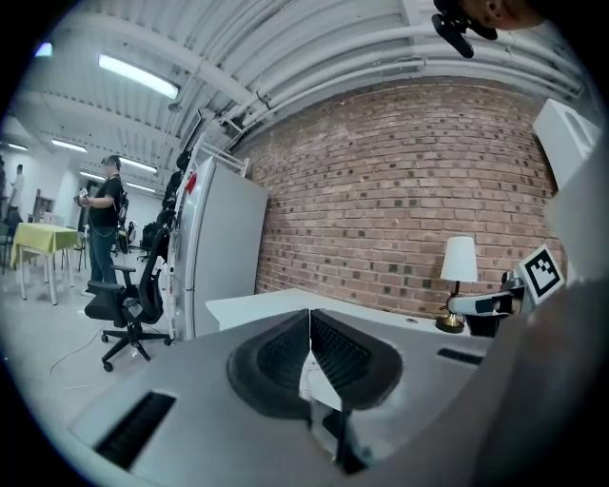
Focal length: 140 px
Q1. What's the distance from my viewpoint to pixel [244, 277]? Use meters. Use a full sentence.
A1. The scene depth at pixel [244, 277] is 1.02m.

Q2. Tell me how far it is between pixel [330, 280] and pixel [244, 277]. Use meters. Use a full sentence.
A2. The real-world distance between pixel [330, 280] and pixel [244, 277] is approximately 0.64m.

Q3. How far is pixel [420, 127] from me, looking through this camera? Use meters. Use a full sentence.
A3. From where the picture was taken, pixel [420, 127] is about 0.62m away.

